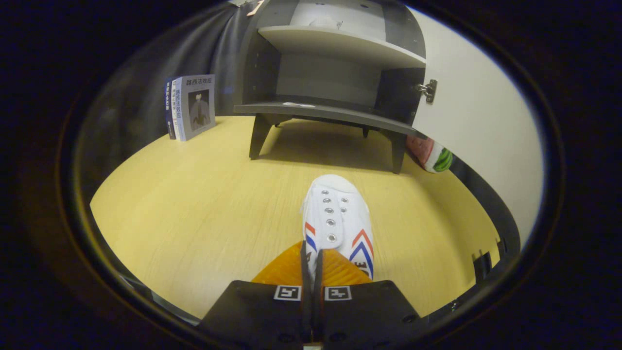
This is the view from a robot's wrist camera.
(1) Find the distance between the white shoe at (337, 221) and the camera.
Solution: About 15.6 cm
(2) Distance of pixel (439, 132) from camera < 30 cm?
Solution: Yes
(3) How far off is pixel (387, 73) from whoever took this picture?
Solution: About 33.9 cm
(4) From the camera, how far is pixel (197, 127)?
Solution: About 37.8 cm
